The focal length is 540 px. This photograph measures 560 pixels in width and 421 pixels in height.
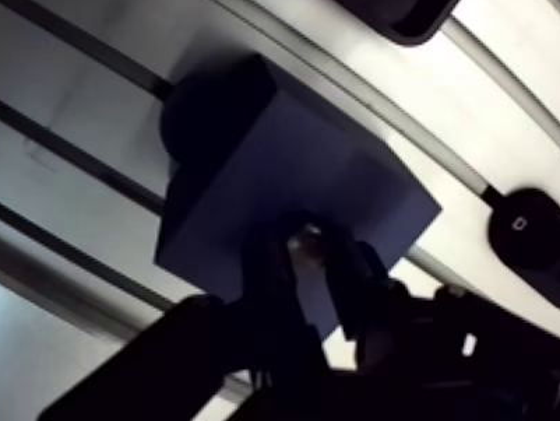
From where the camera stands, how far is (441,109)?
24.5cm

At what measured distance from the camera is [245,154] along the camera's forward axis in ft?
0.555

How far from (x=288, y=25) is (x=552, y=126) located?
6.07 inches

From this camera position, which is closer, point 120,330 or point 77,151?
point 77,151

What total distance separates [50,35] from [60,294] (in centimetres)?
13.8

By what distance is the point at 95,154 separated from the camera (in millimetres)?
239

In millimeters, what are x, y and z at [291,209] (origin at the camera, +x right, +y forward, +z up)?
(4, 179, 0)

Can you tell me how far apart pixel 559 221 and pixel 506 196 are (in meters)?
0.035

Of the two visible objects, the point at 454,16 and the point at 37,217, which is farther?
the point at 37,217

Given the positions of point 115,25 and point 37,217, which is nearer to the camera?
point 115,25

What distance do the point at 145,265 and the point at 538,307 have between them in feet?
0.787

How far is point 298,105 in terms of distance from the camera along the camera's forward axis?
0.166m

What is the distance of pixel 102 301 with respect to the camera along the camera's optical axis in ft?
0.914

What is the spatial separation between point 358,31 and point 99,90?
11.7cm

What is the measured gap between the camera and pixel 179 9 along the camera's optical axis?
21.3 cm

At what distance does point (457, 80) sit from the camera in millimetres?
239

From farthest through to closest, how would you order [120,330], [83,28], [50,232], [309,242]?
[120,330] > [50,232] > [83,28] > [309,242]

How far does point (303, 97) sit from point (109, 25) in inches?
3.68

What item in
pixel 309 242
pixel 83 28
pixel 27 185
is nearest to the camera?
pixel 309 242

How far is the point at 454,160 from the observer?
0.266 meters

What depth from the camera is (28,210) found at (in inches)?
9.78

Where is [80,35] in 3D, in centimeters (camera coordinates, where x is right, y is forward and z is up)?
(-8.8, 21.8, 7.8)

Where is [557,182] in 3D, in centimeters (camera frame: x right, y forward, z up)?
(15.6, 27.0, 1.4)
